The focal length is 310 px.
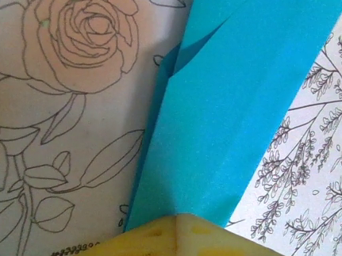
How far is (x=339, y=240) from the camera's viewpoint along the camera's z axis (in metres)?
0.173

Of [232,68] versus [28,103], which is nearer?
[28,103]

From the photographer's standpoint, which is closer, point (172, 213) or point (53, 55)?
point (53, 55)

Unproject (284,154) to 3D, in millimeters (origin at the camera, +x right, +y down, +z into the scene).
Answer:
(44, 10, 121)

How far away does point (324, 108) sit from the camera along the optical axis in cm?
13.1

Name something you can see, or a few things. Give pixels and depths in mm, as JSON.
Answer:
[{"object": "paper", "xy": [247, 86], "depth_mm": 97}]

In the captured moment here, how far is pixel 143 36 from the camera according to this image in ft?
0.245

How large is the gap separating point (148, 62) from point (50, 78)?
24 millimetres

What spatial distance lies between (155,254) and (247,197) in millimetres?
54

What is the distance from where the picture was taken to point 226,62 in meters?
0.089

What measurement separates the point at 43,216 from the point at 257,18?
0.079 metres

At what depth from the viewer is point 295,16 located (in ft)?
0.332

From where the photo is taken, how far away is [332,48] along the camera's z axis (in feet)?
0.407

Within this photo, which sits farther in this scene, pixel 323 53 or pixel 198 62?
pixel 323 53

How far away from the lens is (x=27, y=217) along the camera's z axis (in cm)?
6.9

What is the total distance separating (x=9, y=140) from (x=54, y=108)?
0.036 feet

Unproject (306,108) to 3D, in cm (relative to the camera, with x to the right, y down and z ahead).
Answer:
(5.4, -0.8, 12.3)

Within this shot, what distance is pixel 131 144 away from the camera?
0.263 ft
